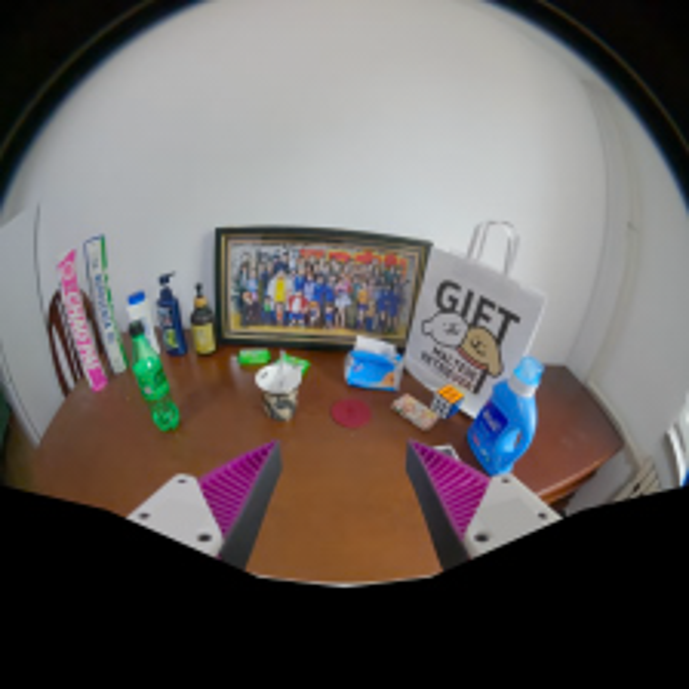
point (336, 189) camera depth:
67.5 cm
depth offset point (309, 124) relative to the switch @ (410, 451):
not in frame
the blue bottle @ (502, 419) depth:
43.5 cm
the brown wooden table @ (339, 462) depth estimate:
47.8 cm
